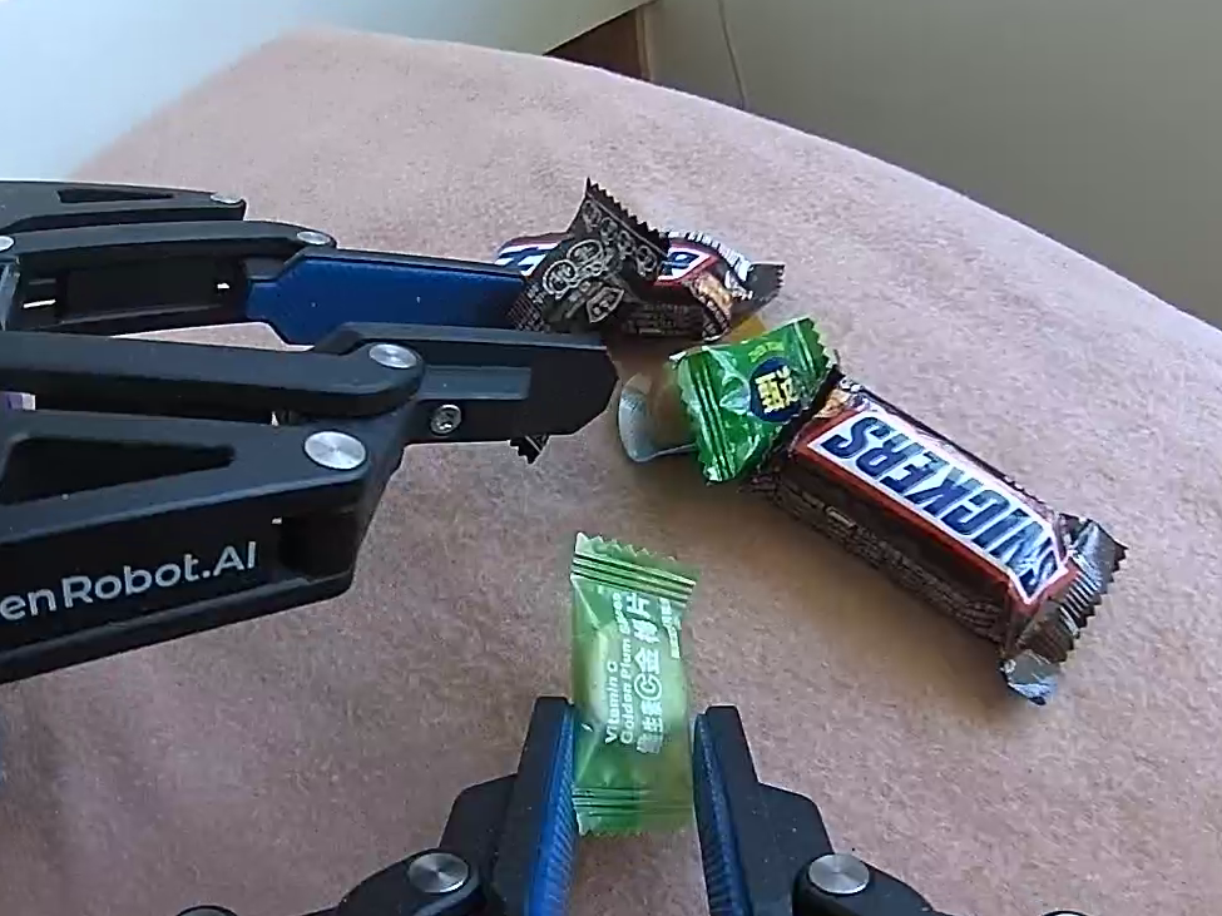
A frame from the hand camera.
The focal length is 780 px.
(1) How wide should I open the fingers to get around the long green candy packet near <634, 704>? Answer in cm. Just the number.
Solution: 2.0
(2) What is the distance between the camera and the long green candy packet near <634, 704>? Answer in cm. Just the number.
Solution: 12.1
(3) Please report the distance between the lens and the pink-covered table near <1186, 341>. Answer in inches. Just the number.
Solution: 6.8
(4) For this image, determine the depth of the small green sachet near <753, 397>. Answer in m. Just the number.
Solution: 0.148
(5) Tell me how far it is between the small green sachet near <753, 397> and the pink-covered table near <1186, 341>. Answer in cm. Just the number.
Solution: 13.9
